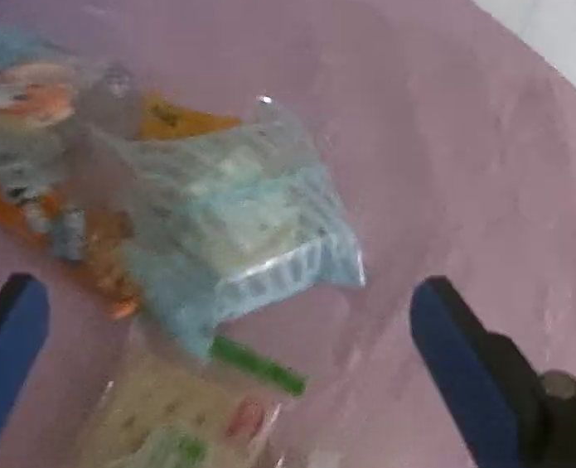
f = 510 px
The surface at <91, 320> sits 7 in from the camera.
Between the surface at <149, 199> and the surface at <379, 371>, the one lying at greater depth is the surface at <379, 371>.
The camera is separated from the surface at <351, 189> by 9 in.
The surface at <385, 441> appears at a camera distance of 8 in.
The straight-line distance between the surface at <80, 262> and the surface at <91, 320> is 1 in.
